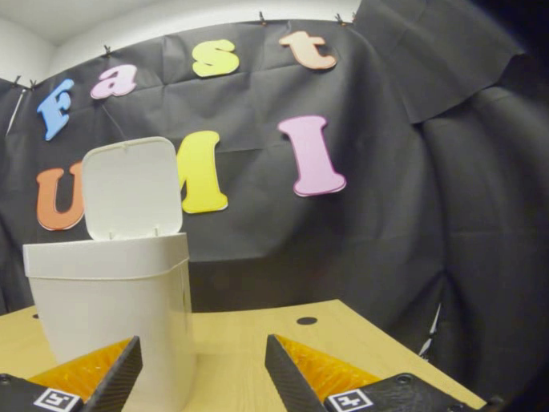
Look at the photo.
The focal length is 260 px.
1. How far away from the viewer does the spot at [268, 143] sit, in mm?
823
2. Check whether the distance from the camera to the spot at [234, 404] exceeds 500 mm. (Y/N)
N
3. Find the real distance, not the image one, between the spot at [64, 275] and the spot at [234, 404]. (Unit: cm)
31.9
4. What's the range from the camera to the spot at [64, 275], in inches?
7.5
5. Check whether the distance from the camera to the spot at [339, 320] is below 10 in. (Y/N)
N
